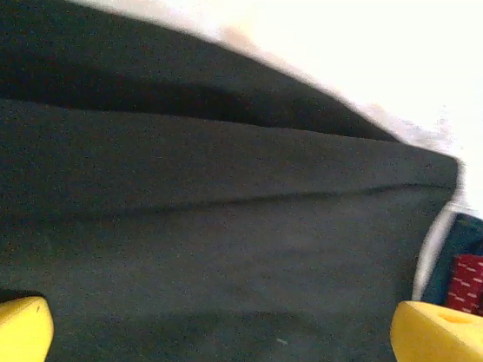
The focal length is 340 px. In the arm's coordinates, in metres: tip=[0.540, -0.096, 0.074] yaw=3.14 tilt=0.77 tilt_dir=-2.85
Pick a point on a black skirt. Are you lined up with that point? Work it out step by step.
Black skirt: pixel (189, 214)
Spot straight below the gripper: (140, 264)
Error right in the picture ~ 0.024 m
Error up in the picture ~ 0.014 m
Picture right, in the arm's axes = (cos(yaw), sin(yaw)) = (cos(3.14), sin(3.14)) = (-1.000, 0.002)
Picture up, in the arm's axes = (-sin(yaw), cos(yaw)) = (-0.002, -1.000)
Move = error right * picture right + error up * picture up = 0.024 * (-1.000, 0.002) + 0.014 * (-0.002, -1.000) = (-0.024, -0.014) m
New position = tip + move = (0.540, -0.096) + (-0.024, -0.014) = (0.516, -0.110) m
Distance to move = sqrt((-0.024)**2 + (-0.014)**2) = 0.028 m
Lined up (within 0.02 m)? 0.028 >= 0.02, so no
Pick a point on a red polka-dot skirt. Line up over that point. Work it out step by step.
Red polka-dot skirt: pixel (472, 280)
Spot straight below the gripper: (140, 264)
Error right in the picture ~ 0.371 m
Error up in the picture ~ -0.127 m
Picture right, in the arm's axes = (cos(yaw), sin(yaw)) = (cos(3.14), sin(3.14)) = (-1.000, 0.002)
Picture up, in the arm's axes = (-sin(yaw), cos(yaw)) = (-0.002, -1.000)
Move = error right * picture right + error up * picture up = 0.371 * (-1.000, 0.002) + (-0.127) * (-0.002, -1.000) = (-0.371, 0.128) m
New position = tip + move = (0.540, -0.096) + (-0.371, 0.128) = (0.169, 0.032) m
Distance to move = sqrt((-0.371)**2 + 0.128**2) = 0.392 m
Already lined up (within 0.02 m)? 0.392 >= 0.02, so no
